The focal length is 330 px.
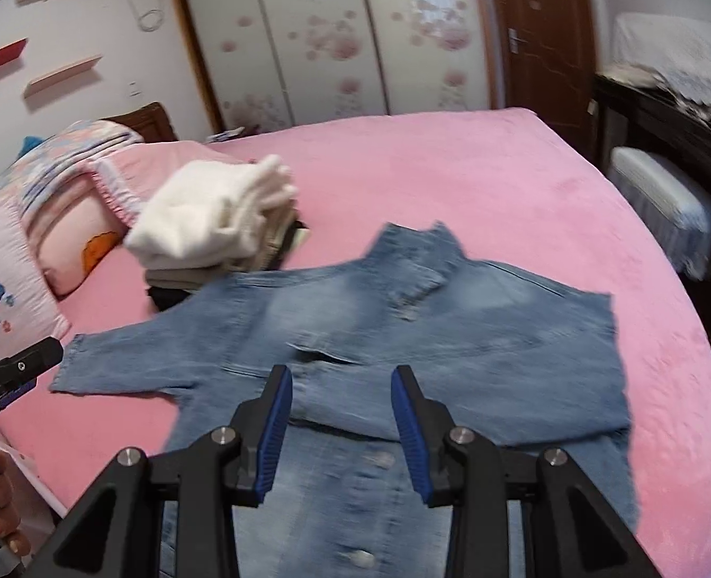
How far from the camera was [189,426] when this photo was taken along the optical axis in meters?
0.35

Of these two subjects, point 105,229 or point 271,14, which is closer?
point 105,229

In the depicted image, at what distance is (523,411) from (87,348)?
765mm

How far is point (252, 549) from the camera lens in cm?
23.3

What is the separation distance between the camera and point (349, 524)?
24.8cm

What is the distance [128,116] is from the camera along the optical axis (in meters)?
1.35

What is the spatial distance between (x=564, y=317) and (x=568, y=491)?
391 mm

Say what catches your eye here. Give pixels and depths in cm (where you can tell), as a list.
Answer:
- white garment (213, 221): 45.0 cm
- padded stool (668, 205)
- dark cabinet (684, 147)

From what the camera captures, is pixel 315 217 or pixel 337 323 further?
pixel 315 217

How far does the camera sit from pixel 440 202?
26.35 inches

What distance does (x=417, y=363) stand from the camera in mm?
377

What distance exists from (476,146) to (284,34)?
1.75 metres

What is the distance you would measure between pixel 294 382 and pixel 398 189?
549 mm

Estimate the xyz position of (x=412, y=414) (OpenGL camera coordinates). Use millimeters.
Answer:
(17, -37, -90)

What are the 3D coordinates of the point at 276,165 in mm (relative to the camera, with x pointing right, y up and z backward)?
(-148, 234, -566)

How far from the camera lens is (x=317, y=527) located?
0.25m

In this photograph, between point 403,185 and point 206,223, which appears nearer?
point 206,223

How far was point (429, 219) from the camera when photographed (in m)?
0.63
